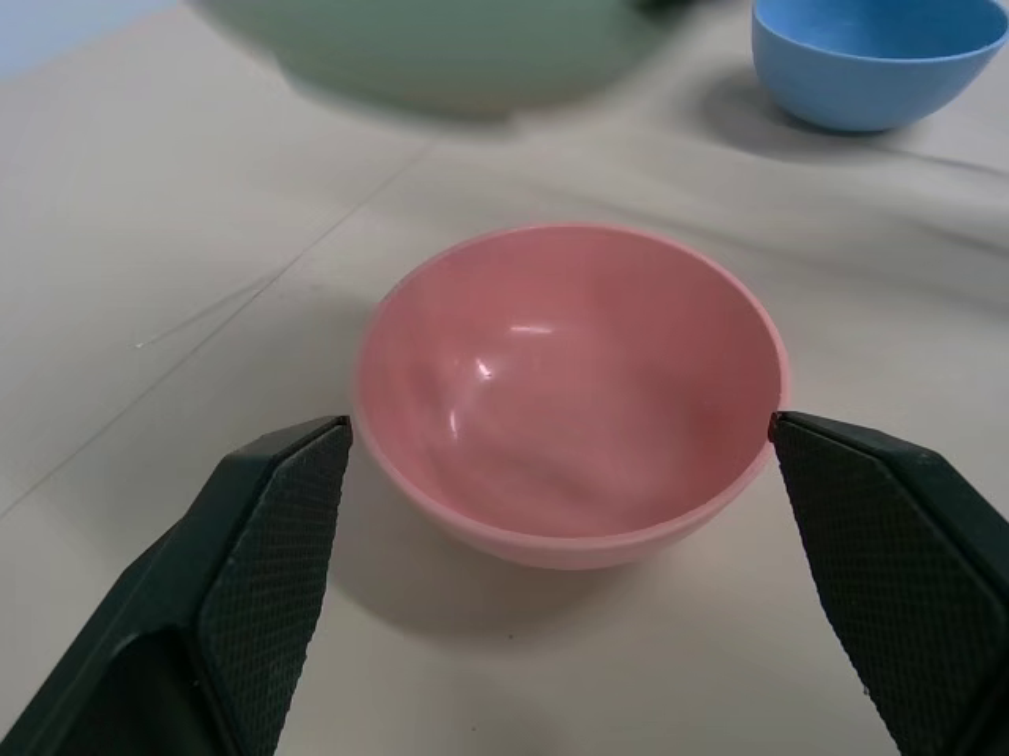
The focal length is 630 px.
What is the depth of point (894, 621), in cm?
7.1
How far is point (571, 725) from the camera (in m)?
0.170
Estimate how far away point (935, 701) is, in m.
0.064
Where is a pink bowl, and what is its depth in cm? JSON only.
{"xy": [569, 386], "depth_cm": 24.1}
